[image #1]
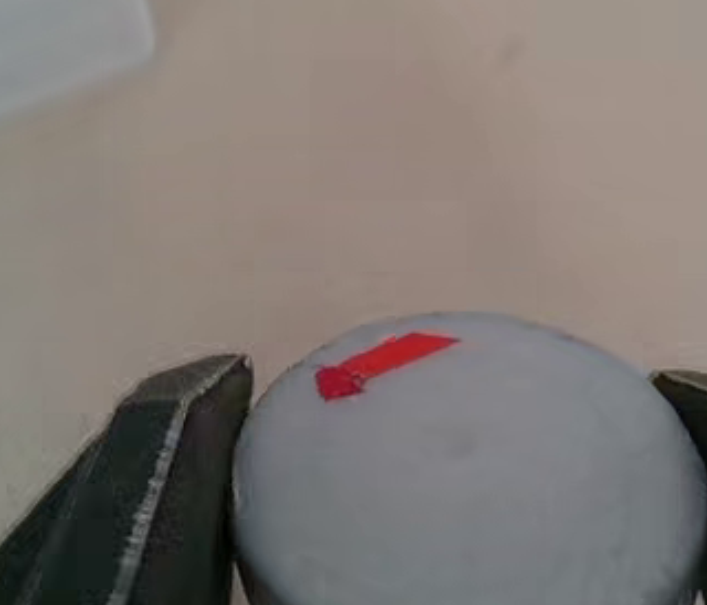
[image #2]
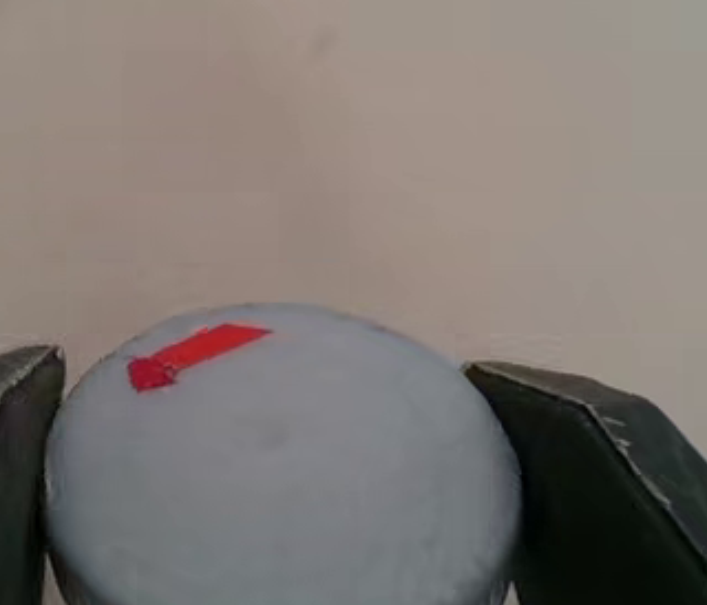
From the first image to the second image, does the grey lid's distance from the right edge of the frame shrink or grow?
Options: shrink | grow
grow
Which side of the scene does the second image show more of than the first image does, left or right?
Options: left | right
right
